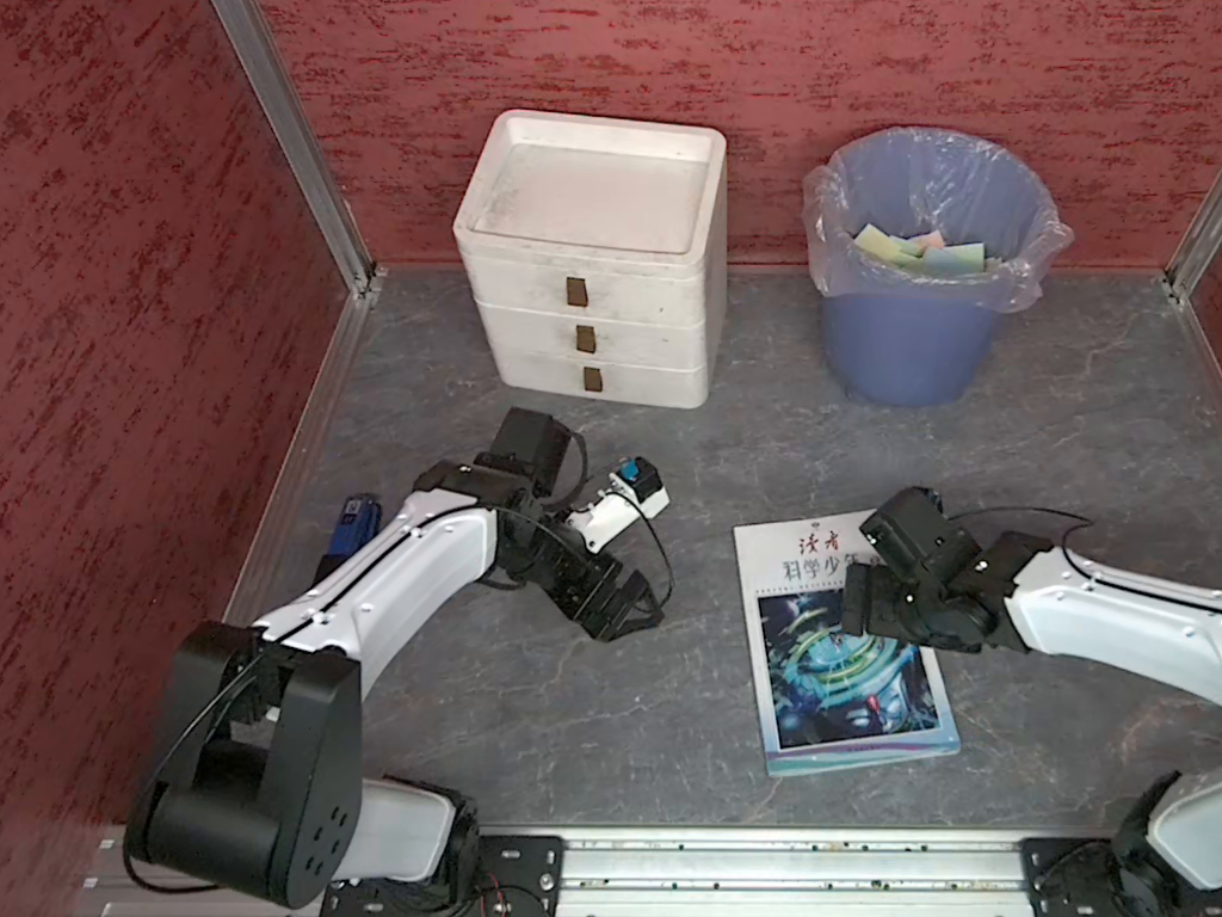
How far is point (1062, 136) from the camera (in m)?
1.095
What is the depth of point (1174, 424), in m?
1.077
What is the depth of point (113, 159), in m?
0.779
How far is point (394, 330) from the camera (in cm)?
117.2
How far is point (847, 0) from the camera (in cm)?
95.1
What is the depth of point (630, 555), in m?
0.957
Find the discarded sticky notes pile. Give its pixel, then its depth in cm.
(925, 250), 106.6 cm
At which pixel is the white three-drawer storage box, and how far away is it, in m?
(593, 246), 0.916 m
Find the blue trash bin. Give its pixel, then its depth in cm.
(908, 339), 98.3 cm
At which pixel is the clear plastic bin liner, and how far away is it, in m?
(907, 211), 1.063 m
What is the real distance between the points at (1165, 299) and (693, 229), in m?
0.722
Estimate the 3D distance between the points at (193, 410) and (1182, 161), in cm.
121.1
